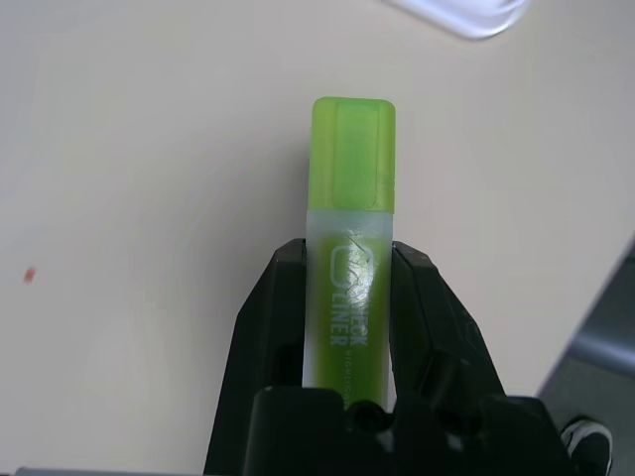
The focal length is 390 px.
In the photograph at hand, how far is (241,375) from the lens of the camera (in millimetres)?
73

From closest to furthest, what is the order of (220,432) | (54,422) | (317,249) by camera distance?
(220,432)
(317,249)
(54,422)

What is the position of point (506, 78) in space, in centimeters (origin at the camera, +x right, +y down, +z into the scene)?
(8.5, -7.2, 17.4)

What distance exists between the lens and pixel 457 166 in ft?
0.560

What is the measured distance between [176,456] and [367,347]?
0.110 m

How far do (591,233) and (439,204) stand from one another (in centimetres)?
6.5

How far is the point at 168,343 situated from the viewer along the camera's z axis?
16.8 cm

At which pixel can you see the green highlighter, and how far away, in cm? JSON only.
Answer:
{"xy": [350, 228], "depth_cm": 10.7}

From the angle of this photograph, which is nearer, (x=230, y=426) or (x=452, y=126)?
(x=230, y=426)

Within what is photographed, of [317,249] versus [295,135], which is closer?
[317,249]

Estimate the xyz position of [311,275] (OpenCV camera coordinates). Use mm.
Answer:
(-2, 10, 108)

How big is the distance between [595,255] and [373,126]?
0.121 m

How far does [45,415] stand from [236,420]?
0.146 m

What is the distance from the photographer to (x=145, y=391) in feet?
0.541

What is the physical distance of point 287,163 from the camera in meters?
0.175

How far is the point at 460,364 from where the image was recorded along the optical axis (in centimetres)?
7.5

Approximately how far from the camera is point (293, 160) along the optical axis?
0.175m

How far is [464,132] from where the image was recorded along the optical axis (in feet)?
0.565
